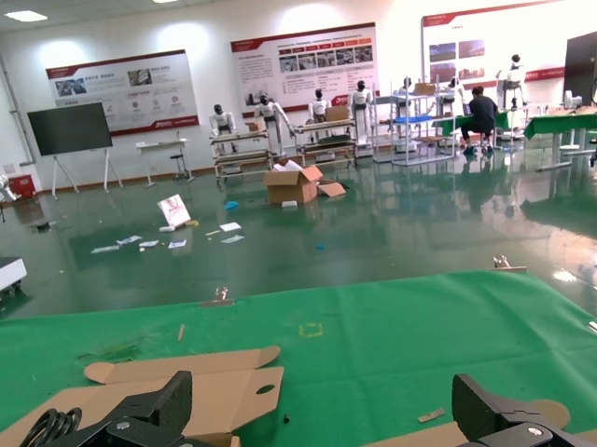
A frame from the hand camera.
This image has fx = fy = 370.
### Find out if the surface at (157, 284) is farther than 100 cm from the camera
yes

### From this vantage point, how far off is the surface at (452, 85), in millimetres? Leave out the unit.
6696

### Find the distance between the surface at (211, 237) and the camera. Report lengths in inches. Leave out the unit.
150.5

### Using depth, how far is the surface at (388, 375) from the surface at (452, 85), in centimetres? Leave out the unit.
731.8

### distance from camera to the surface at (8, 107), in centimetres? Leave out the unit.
631.9

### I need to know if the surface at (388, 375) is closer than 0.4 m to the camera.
no

